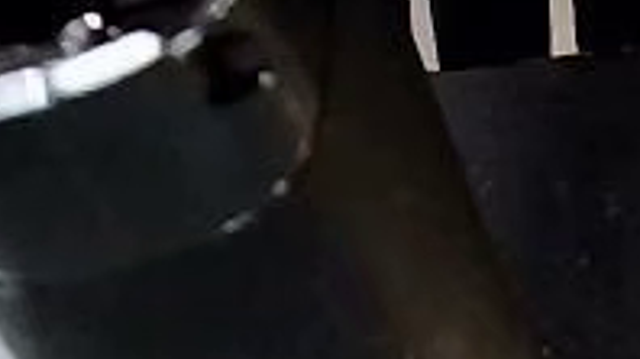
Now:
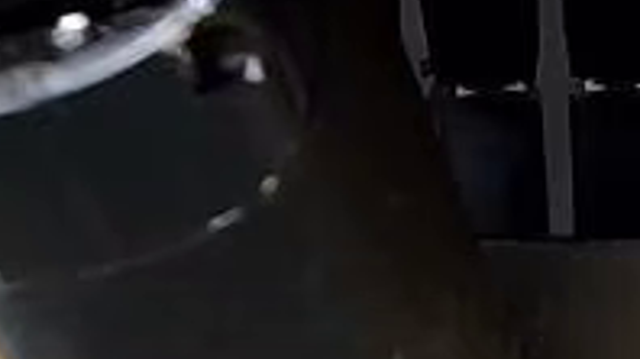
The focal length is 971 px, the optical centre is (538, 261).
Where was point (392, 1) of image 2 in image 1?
on the gripper
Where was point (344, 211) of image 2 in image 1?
on the gripper
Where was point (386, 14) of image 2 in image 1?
on the gripper
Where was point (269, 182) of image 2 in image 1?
on the gripper
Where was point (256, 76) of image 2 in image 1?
on the gripper
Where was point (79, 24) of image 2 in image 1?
on the gripper
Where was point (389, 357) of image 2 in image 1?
on the gripper
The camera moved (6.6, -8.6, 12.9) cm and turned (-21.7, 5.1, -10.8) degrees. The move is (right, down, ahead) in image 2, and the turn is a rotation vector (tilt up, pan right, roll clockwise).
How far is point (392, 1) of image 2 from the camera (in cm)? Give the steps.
Same point in image 1: it moves with the camera, so can't triangulate
Depth by eye ~ 6.4 cm
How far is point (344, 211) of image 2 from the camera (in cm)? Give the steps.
Same point in image 1: it moves with the camera, so can't triangulate
Depth by eye ~ 5.6 cm
